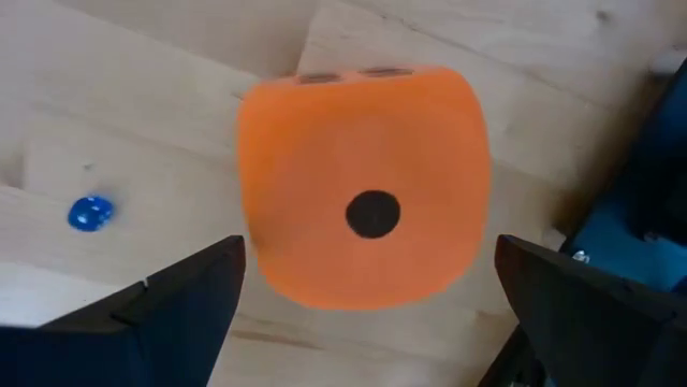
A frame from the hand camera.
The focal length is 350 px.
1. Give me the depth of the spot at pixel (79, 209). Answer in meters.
0.176
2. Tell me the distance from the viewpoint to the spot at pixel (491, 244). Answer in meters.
0.208
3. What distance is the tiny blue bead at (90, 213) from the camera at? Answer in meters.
0.177
